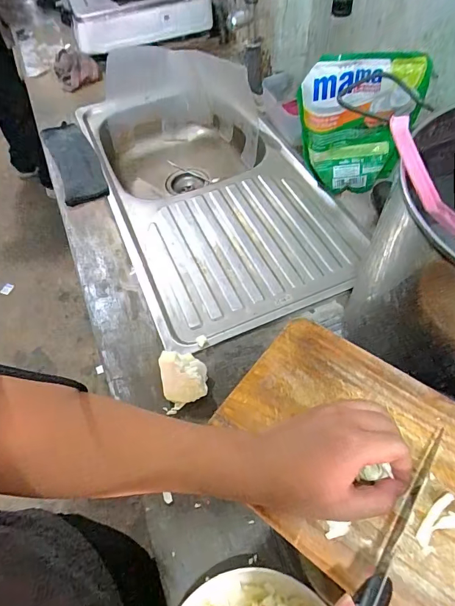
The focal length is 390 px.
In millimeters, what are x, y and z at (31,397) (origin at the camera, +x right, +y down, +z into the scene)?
(-141, 68, 280)

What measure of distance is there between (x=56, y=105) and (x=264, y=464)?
1.18m

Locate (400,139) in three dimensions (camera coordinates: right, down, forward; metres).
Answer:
(0.146, -0.138, 0.328)

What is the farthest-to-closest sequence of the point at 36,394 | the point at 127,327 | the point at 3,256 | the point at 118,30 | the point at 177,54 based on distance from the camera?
the point at 3,256 > the point at 118,30 > the point at 177,54 > the point at 127,327 > the point at 36,394

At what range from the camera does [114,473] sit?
28.2 centimetres

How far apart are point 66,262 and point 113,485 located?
1.63m

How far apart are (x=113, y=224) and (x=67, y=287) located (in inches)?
43.71

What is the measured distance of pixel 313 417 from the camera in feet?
0.98

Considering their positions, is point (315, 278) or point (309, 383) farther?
point (315, 278)

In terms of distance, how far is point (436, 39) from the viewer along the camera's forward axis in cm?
54.2

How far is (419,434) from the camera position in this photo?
34.2 centimetres

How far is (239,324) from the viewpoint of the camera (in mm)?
597

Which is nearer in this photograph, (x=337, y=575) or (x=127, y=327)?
(x=337, y=575)

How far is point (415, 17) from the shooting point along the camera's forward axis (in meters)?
0.58

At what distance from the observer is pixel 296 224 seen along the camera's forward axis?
73.3cm

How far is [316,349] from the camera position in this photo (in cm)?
39.4

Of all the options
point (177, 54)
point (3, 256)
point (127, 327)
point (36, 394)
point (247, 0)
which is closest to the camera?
point (36, 394)

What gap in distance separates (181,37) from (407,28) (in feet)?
2.55

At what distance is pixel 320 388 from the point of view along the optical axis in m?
0.37

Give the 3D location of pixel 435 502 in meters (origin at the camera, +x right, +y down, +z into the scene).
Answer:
(0.165, 0.158, 0.309)

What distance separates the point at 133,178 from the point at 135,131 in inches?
5.93

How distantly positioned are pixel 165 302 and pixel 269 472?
0.39 m
